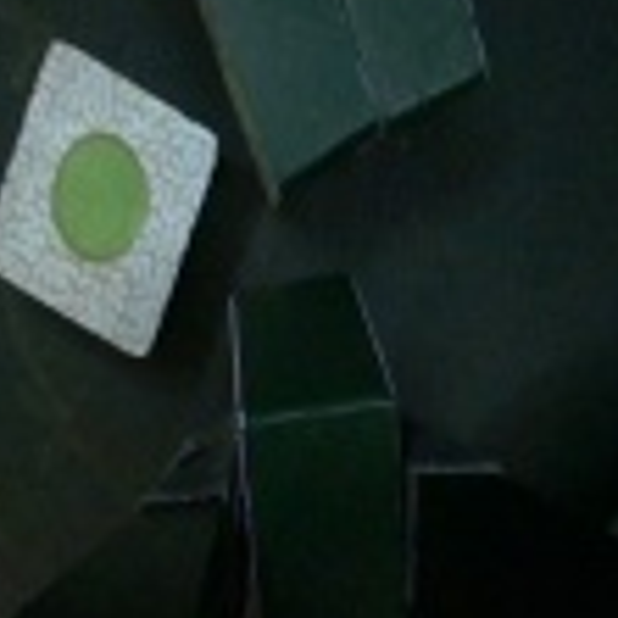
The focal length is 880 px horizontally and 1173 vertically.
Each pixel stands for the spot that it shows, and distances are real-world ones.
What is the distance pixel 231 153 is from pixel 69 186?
37 millimetres

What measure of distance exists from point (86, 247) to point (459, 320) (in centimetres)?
7.9

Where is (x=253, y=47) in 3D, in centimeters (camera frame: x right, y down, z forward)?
(-1.0, -3.4, 15.5)

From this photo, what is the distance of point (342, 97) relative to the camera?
0.156 metres

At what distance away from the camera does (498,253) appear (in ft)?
0.621

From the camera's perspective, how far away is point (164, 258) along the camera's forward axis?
164 mm

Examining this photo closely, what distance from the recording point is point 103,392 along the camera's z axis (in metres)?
0.186

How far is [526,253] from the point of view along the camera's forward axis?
0.189m

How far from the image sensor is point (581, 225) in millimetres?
190

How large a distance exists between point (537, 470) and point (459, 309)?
0.104ft

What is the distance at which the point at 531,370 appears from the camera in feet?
0.624

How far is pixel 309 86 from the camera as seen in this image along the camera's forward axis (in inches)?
6.12

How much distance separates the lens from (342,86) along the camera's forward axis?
0.511 feet

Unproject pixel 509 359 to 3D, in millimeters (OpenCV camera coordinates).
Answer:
(43, 8, 190)

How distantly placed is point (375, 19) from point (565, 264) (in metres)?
0.063

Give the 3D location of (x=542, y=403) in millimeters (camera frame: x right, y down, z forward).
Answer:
(50, 15, 191)

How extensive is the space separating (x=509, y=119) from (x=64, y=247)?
0.094m

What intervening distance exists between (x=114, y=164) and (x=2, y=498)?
6.3 cm
